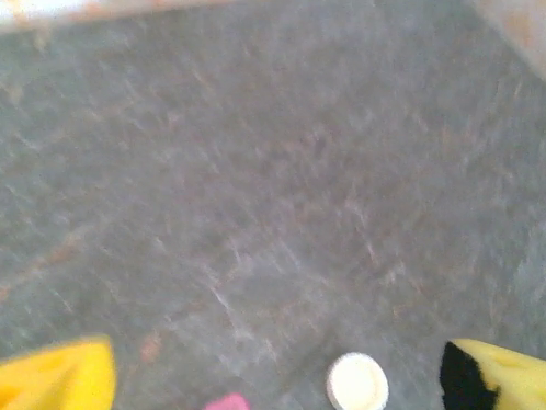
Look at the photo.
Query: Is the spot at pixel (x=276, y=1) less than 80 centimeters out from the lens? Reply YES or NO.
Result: YES
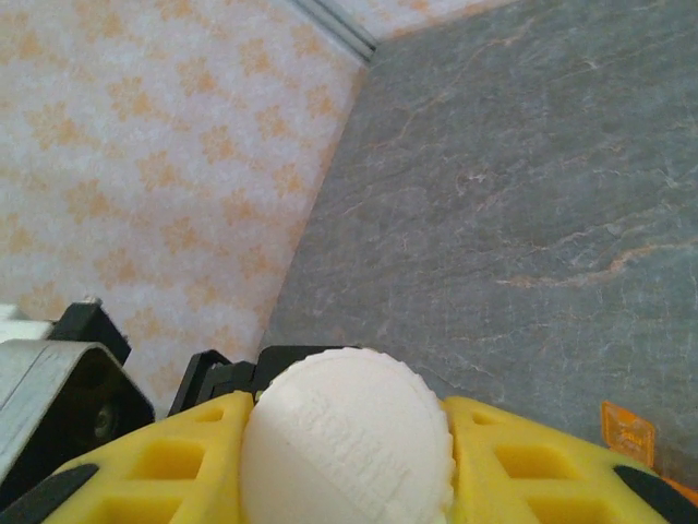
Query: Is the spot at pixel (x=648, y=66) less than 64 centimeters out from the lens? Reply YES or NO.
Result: YES
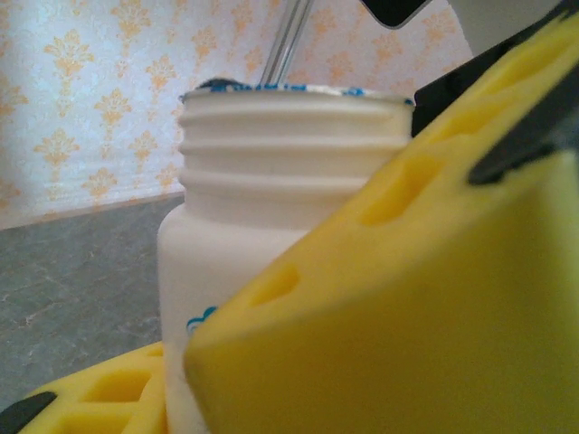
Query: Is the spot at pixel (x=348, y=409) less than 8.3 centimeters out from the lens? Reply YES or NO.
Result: YES
